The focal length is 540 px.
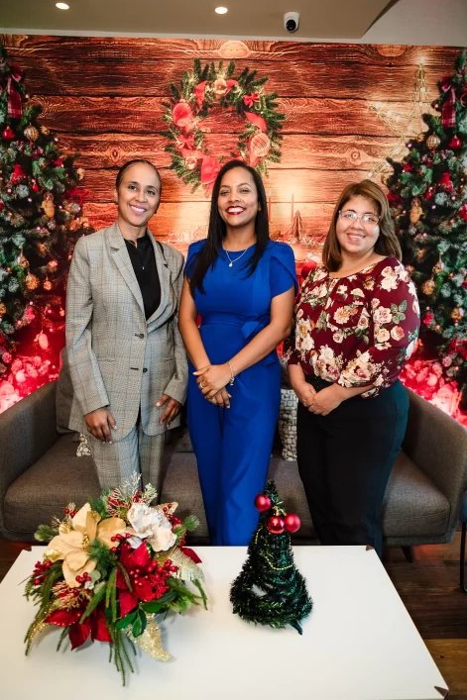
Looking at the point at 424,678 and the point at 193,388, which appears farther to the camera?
the point at 193,388

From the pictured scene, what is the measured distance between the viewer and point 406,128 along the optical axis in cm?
315

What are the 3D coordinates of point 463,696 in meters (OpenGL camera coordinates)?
(0.74, -1.11, -1.74)

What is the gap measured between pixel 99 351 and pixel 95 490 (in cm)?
66

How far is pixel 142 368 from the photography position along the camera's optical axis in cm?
201

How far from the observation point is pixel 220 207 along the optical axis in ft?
6.66

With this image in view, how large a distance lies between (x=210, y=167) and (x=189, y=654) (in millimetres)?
2556

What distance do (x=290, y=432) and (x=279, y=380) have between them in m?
0.54

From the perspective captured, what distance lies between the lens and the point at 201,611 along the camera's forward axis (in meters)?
1.41

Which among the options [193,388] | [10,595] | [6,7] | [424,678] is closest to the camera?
[424,678]

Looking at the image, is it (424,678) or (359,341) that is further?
(359,341)

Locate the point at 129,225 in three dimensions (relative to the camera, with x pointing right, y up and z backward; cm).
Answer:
(-39, 47, -203)

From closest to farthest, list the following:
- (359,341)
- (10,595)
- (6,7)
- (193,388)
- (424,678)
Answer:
(424,678)
(10,595)
(359,341)
(193,388)
(6,7)

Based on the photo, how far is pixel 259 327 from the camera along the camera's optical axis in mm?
2045

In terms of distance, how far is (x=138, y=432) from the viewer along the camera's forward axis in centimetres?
212

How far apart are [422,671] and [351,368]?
83 centimetres

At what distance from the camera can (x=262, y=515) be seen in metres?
1.40

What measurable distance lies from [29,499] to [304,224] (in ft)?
6.88

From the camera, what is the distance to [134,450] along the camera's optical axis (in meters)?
2.09

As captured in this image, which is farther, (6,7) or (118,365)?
(6,7)

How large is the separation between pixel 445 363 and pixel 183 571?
2586mm

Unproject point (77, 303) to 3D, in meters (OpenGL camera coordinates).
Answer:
(-0.57, 0.17, -1.97)

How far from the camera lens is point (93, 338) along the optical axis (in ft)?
6.68
